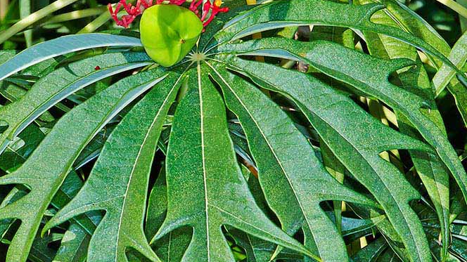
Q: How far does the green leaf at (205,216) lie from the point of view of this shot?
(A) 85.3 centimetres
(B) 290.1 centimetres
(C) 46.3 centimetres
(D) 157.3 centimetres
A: (C)
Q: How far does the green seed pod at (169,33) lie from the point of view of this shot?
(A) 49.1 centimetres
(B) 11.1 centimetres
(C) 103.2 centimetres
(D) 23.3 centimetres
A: (A)
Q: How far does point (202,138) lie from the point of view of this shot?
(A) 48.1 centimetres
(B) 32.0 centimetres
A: (A)
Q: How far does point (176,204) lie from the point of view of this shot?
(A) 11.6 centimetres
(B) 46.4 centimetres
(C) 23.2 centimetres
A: (B)
